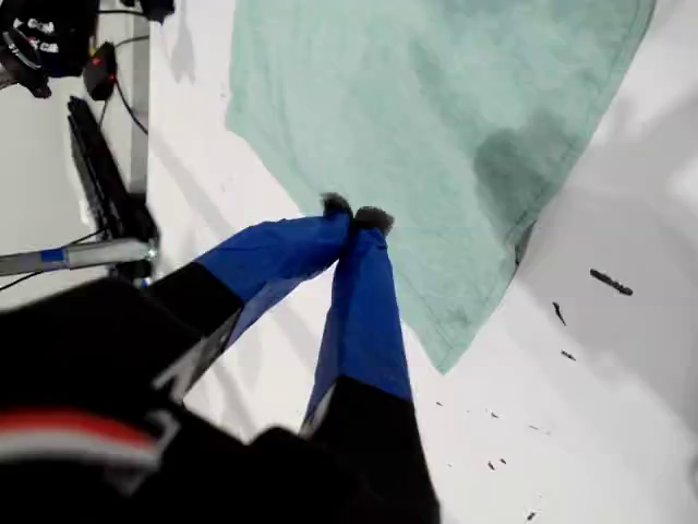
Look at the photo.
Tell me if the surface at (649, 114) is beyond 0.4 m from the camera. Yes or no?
No
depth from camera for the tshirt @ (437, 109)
About 0.256 m
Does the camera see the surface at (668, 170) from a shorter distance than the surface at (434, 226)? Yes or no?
Yes
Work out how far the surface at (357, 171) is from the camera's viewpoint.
About 0.306 m
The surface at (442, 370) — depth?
About 0.276 m
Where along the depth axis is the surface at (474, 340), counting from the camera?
About 0.257 m
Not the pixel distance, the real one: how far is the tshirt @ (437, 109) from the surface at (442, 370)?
About 0.130 m
